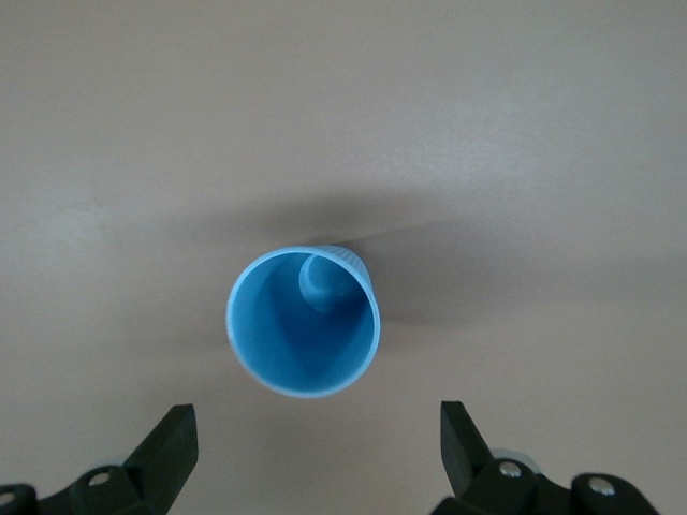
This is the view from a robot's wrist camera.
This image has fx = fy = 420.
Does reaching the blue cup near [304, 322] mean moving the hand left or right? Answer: Left.
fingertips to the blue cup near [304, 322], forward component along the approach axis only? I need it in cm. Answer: 15.0 centimeters.
